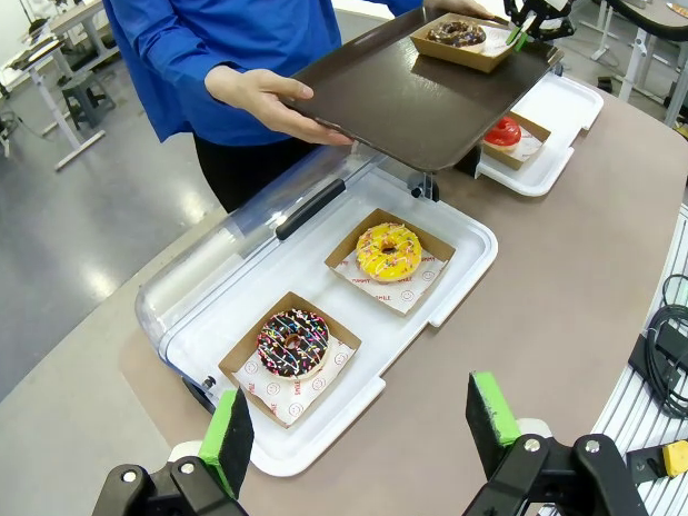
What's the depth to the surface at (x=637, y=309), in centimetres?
around 49.9 centimetres
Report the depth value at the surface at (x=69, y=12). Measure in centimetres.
around 273.6 centimetres
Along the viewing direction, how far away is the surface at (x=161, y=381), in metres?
around 0.521 metres
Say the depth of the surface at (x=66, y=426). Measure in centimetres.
around 133.5 centimetres
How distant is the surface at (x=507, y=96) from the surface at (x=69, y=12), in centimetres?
around 428.5 centimetres
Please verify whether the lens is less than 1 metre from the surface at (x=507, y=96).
yes
